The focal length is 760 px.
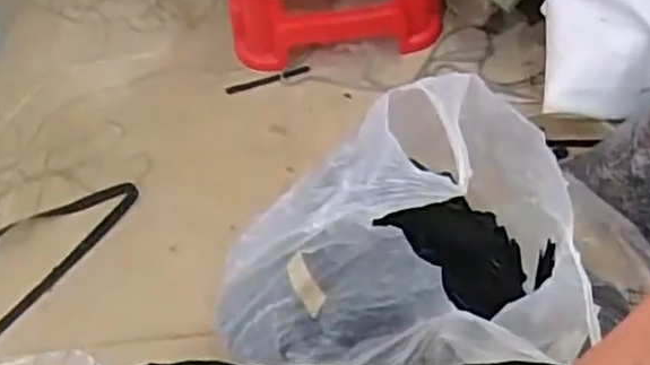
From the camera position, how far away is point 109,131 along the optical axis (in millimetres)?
1072

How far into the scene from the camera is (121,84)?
1124 mm

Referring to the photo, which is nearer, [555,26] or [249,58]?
[555,26]

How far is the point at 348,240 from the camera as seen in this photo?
2.187ft

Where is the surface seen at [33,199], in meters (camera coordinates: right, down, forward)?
(-0.375, 0.018, 1.031)

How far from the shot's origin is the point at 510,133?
71.0cm

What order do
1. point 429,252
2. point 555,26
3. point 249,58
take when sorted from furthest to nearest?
point 249,58, point 555,26, point 429,252

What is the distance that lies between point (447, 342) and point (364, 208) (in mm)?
122

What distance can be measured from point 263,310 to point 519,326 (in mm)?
218

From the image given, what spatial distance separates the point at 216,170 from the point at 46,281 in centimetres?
24.3

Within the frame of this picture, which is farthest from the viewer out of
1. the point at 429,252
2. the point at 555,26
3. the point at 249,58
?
the point at 249,58

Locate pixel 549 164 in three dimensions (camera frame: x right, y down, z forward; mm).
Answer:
(198, -16, 657)

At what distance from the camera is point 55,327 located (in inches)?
36.45

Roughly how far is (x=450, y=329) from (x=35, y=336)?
534 millimetres

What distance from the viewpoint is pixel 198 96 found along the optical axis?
1.108 metres

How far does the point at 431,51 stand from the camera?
3.730 feet

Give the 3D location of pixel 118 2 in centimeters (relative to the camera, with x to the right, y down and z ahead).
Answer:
(-33.7, -29.7, 125.8)

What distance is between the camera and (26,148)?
3.548ft

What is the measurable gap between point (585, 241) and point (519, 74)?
13.00 inches

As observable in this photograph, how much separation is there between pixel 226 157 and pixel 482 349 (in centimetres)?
54.4

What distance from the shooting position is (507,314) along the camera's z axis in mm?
644
